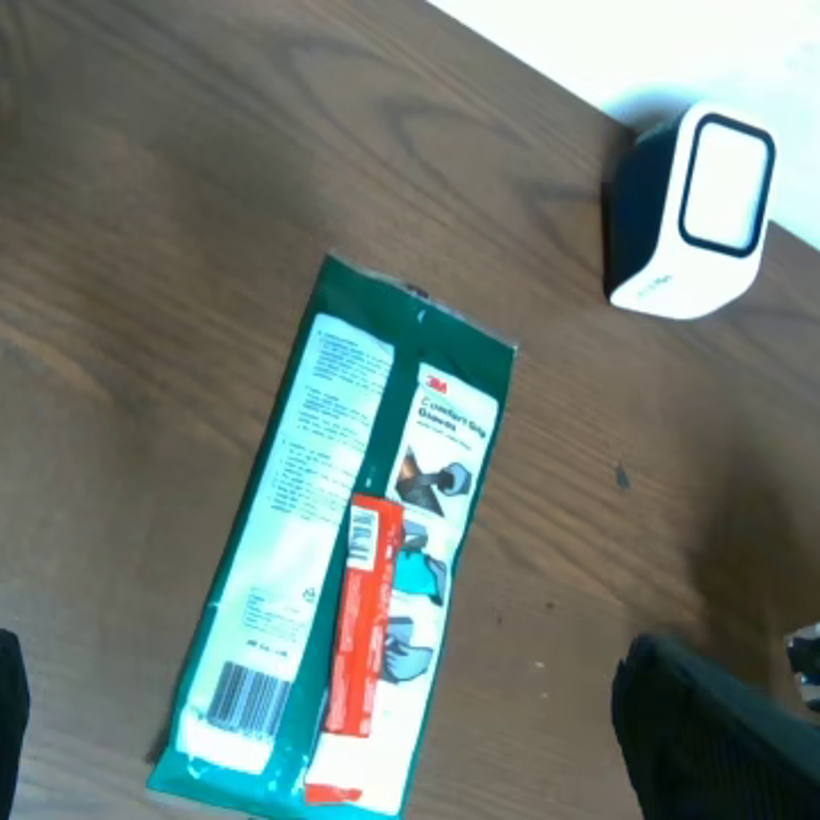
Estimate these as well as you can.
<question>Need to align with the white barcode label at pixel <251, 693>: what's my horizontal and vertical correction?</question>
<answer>left: 0.032 m and down: 0.215 m</answer>
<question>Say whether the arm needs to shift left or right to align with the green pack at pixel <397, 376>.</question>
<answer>right</answer>
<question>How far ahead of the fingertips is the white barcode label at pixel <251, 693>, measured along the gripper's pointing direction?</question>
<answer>0.197 m</answer>
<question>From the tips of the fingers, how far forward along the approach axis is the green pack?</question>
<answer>0.329 m</answer>
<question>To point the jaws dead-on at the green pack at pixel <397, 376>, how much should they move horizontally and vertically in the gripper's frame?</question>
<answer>right: 0.047 m and down: 0.101 m</answer>
